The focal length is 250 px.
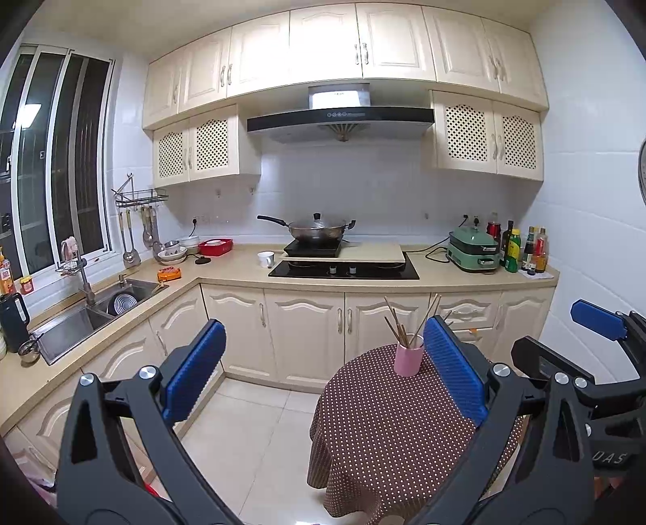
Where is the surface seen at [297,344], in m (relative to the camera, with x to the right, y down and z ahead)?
(-0.144, 0.505, 1.255)

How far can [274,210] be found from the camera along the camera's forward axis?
1678 millimetres

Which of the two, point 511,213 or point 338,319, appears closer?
point 338,319

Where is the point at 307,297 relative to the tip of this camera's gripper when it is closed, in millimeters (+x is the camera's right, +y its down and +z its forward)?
(-80, 191, 1035)

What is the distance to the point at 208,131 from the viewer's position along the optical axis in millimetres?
1287

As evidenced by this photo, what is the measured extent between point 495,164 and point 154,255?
88.03 inches

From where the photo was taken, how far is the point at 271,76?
1.041 meters

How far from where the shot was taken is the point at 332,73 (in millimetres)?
993

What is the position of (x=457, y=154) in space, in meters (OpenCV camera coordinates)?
(0.692, -0.498, 1.105)

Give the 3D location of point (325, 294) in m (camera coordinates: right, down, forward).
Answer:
(0.004, 0.206, 1.146)

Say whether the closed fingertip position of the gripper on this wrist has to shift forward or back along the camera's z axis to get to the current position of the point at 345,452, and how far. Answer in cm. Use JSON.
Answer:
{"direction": "forward", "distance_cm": 27.5}

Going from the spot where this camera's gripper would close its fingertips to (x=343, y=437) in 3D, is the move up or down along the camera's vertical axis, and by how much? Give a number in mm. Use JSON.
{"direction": "down", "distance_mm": 393}

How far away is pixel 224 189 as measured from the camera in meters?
1.695

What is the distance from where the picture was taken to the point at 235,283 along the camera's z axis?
121.1 centimetres

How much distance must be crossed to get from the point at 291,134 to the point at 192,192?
0.985 metres

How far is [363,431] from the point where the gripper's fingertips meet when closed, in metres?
0.517

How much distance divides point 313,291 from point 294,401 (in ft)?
2.474

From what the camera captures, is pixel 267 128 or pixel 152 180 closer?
pixel 267 128

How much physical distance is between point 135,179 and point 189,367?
1774 mm

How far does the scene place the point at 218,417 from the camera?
1113 mm

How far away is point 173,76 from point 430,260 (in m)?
2.023

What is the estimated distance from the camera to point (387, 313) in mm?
1121

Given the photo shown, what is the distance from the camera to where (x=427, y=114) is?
3.003 feet

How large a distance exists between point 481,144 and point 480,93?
29.3 cm

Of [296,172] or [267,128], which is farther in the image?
[296,172]
